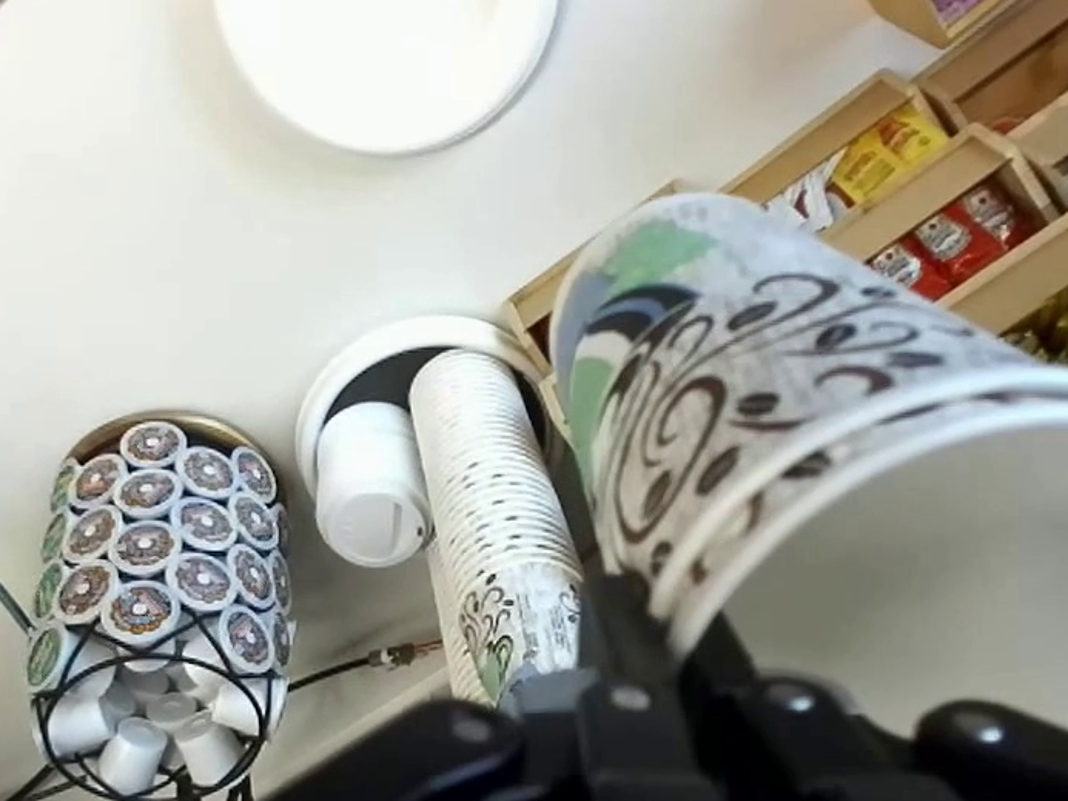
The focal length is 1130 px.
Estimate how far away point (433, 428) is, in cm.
83.6
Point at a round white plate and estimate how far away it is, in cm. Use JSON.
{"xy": [389, 60], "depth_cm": 77.7}
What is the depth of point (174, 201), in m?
0.815
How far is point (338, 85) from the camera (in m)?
0.783
